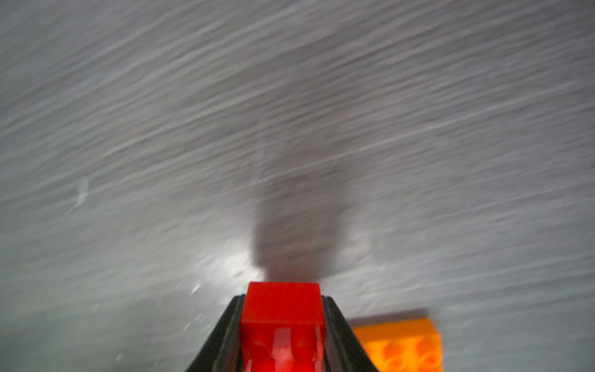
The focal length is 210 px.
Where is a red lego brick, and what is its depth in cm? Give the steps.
Position in the image: (282, 322)
Edge pixels: (240, 327), (324, 327)
Apparent size = 324 - 240 = 84 px
Physical size ≈ 3.0 cm
Distance from the camera = focal length * physical size / apparent size = 210 * 3.0 / 84 = 7.5 cm
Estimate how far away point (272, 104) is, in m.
0.083
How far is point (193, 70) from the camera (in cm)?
8.2
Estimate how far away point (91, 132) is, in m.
0.094
